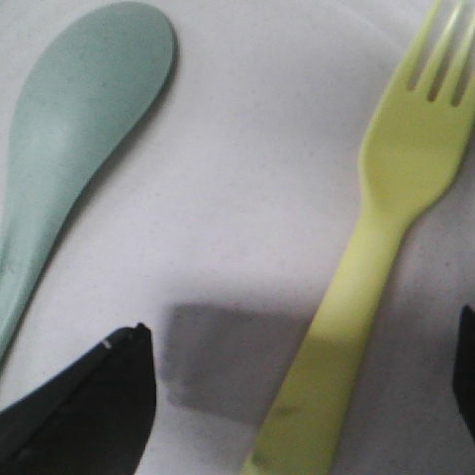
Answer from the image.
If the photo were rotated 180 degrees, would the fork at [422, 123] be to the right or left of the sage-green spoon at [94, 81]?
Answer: Left.
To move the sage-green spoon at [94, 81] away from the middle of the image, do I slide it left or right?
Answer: Left.
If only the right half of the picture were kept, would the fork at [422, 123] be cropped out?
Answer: No.
